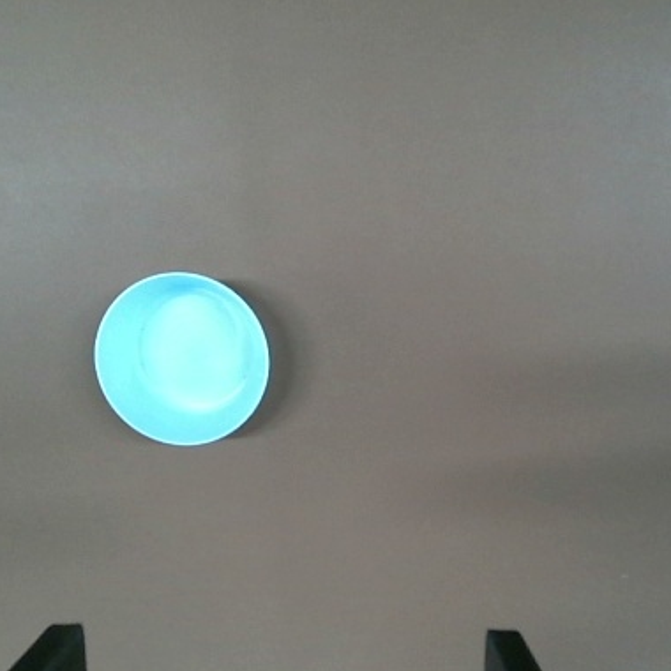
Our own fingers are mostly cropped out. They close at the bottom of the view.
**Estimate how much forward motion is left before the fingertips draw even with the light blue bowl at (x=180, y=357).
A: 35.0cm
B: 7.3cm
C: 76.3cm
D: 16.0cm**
A: 35.0cm

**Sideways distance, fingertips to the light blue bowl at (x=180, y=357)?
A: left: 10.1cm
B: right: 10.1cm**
A: left: 10.1cm

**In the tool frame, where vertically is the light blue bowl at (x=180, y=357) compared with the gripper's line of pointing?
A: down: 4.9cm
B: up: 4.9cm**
B: up: 4.9cm

